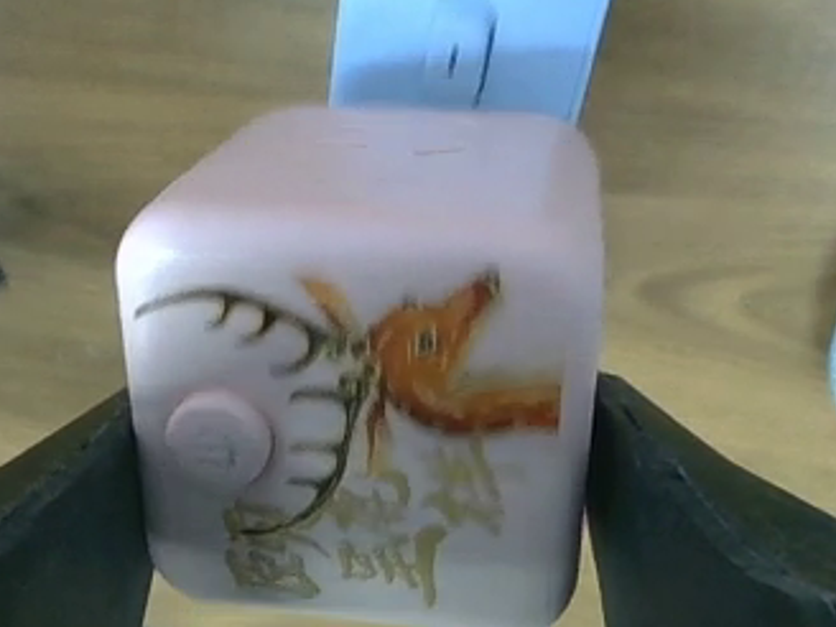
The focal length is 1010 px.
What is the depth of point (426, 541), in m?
0.12
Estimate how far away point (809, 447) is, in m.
0.23
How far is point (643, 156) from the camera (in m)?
0.20
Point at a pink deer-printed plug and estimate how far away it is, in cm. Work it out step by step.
Location: (360, 294)
Opposite edges: (126, 356), (595, 377)
Size in the image = sqrt((595 - 126)^2 + (377 - 356)^2) = 469 px
Physical size ≈ 5.3 cm
Depth = focal length * physical size / size in the image = 1010 * 5.3 / 469 = 11.4 cm
